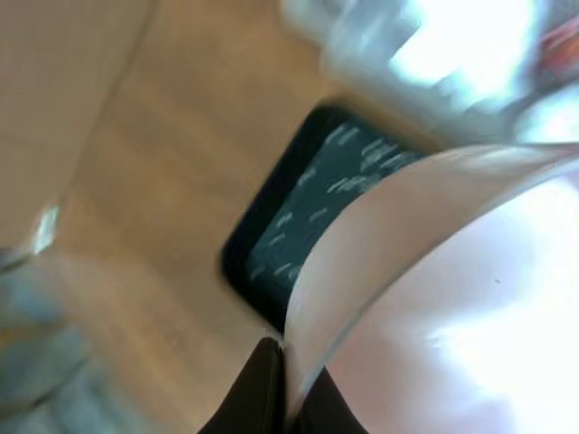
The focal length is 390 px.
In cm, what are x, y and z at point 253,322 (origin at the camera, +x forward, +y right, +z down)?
(38.2, -3.5, 10.3)

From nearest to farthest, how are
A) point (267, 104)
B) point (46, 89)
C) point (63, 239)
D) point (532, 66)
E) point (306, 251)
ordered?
1. point (532, 66)
2. point (306, 251)
3. point (267, 104)
4. point (46, 89)
5. point (63, 239)

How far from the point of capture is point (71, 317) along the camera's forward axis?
49.0cm

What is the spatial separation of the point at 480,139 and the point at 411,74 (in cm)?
7.5

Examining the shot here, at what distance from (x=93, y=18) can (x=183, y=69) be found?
105 mm

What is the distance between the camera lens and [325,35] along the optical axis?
35.6 centimetres

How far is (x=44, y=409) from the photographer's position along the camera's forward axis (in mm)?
1732

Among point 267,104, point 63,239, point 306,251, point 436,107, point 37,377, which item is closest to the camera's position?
point 436,107

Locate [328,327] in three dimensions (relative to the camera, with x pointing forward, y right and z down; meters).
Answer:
(0.074, 0.007, 0.021)

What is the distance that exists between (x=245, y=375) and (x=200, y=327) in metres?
0.36

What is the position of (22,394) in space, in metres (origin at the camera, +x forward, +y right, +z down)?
(1.802, -1.252, 0.835)

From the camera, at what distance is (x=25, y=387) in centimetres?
179.1

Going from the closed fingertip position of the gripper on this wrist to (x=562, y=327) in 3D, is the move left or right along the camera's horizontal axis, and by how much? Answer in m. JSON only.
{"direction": "right", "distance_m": 0.095}

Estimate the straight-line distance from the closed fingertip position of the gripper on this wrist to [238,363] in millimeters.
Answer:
318

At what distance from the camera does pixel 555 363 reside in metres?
0.13

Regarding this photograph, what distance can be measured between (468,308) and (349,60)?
0.27m

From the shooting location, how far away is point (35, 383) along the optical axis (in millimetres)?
1765

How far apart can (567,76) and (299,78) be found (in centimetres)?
21.0

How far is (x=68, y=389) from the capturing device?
65.58 inches

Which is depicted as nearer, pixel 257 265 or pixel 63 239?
pixel 257 265

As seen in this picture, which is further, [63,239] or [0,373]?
[0,373]

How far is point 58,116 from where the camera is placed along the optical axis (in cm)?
44.3

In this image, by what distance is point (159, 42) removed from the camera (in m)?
0.44

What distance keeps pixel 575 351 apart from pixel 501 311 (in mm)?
26

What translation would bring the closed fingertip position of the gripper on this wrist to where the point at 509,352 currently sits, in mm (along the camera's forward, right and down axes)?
(42, 79, 14)

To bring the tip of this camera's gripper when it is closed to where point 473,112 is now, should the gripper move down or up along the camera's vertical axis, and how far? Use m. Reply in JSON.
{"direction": "up", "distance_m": 0.113}

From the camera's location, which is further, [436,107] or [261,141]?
[261,141]
